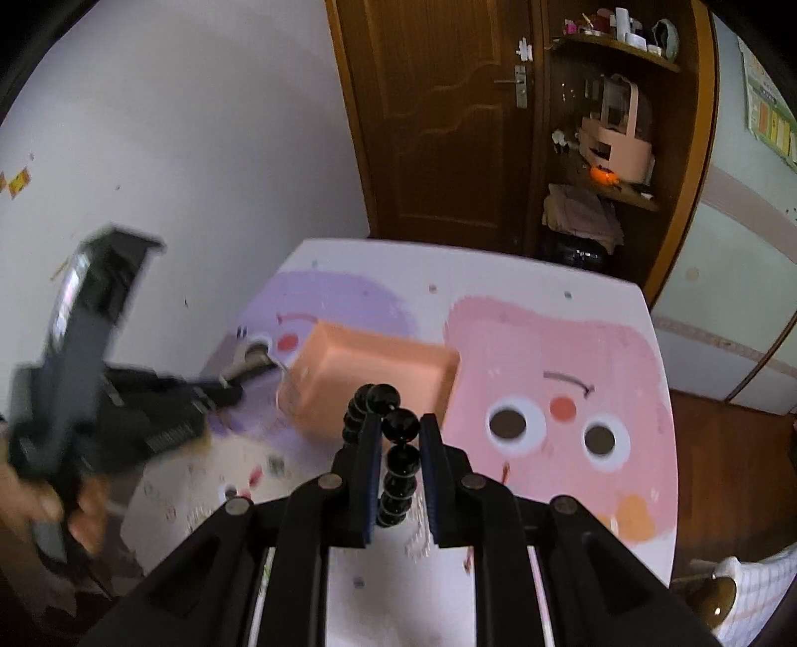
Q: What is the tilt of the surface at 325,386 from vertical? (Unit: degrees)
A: 86 degrees.
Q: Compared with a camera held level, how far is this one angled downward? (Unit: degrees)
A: 46 degrees.
